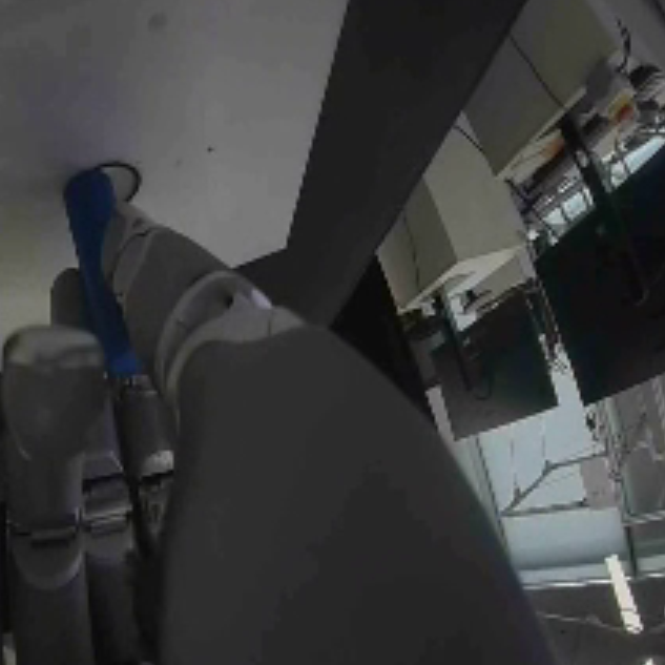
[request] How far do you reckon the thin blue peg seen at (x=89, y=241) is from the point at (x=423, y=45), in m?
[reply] 0.136
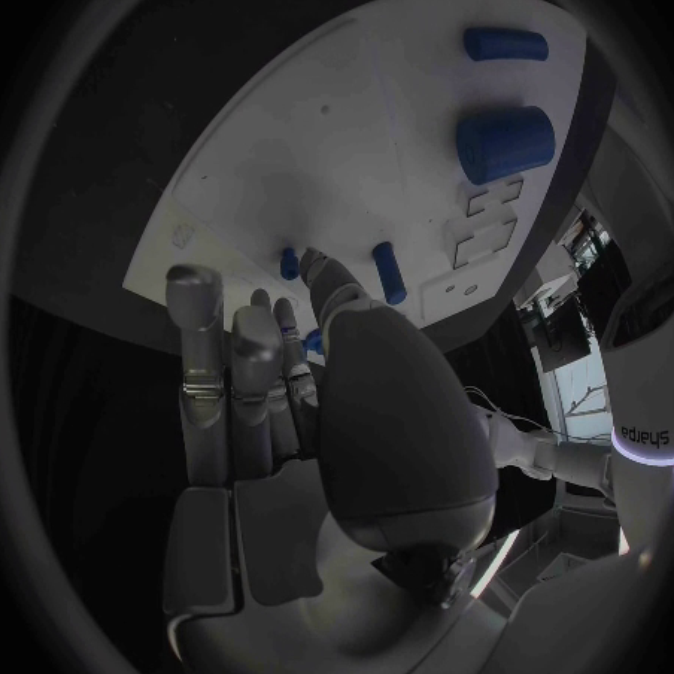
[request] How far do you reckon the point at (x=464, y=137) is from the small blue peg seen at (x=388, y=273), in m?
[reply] 0.090
